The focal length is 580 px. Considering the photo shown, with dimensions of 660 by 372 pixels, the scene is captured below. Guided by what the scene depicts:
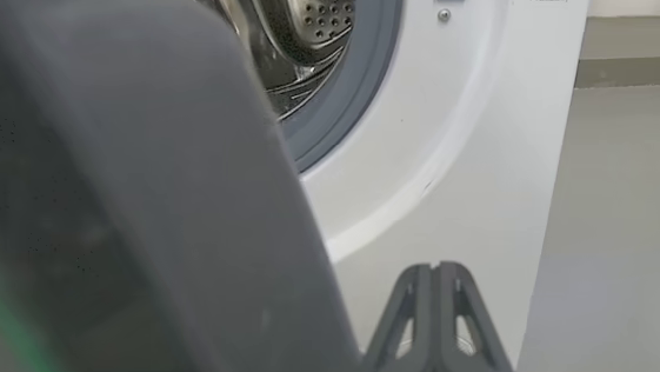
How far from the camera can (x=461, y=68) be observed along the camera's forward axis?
0.391 meters

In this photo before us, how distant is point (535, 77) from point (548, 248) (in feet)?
1.604

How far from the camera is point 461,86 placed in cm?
39.8

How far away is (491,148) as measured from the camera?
41.6cm

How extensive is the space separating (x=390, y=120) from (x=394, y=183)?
0.172 feet

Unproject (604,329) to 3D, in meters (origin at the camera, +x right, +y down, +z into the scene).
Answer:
(0.342, 0.183, 0.680)

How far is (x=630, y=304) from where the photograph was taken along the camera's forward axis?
0.707 m

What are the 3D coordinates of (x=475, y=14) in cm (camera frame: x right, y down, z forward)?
(9.5, -11.1, 36.8)

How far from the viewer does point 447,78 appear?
1.299 feet

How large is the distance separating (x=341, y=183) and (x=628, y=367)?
44.1 cm

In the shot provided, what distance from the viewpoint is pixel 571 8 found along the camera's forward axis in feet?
1.161

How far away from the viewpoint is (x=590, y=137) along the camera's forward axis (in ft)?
3.424

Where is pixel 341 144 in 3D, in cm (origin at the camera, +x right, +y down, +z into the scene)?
(1.0, -2.9, 43.0)

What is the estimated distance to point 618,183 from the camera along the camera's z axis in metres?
0.923

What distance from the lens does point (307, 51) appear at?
28.68 inches
